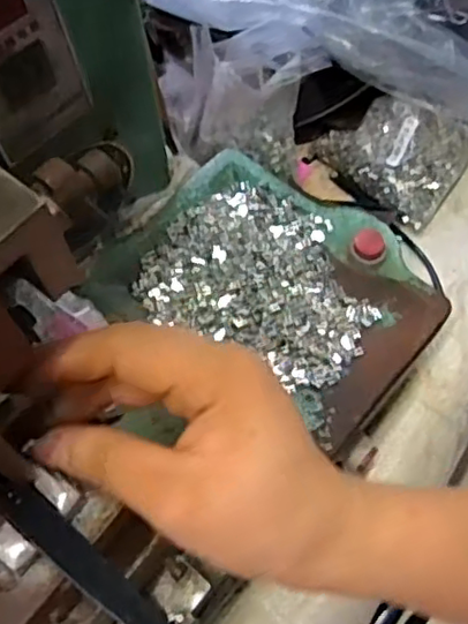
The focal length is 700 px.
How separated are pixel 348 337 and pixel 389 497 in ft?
0.538

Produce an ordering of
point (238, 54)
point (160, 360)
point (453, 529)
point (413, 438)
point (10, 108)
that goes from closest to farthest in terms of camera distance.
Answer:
point (160, 360)
point (453, 529)
point (10, 108)
point (413, 438)
point (238, 54)

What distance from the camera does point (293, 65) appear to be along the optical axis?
0.534 meters

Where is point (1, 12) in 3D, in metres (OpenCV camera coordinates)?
(-0.095, -0.123, 0.281)

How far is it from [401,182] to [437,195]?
35 mm

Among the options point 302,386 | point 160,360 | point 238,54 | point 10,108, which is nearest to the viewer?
point 160,360

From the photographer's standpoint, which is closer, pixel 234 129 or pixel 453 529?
pixel 453 529

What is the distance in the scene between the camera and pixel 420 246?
1.880 ft

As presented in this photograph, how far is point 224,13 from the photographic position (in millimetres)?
535

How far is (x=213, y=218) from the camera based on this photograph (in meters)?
0.490

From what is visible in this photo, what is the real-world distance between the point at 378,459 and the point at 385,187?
0.225m

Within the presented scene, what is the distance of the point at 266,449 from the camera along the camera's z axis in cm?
25.5

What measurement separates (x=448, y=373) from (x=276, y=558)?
296mm

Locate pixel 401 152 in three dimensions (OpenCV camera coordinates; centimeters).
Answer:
(14.3, -13.6, 57.5)

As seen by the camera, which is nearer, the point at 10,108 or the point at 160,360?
the point at 160,360

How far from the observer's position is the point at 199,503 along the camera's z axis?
0.253 m

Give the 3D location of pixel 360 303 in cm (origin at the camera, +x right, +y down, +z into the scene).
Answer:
(8.5, -0.6, 46.4)

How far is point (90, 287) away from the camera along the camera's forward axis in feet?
1.537

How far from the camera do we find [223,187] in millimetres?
507

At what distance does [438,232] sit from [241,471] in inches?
15.36

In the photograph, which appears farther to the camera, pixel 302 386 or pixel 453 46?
pixel 453 46

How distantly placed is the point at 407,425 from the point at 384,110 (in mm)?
284

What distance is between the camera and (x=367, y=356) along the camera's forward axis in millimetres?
442
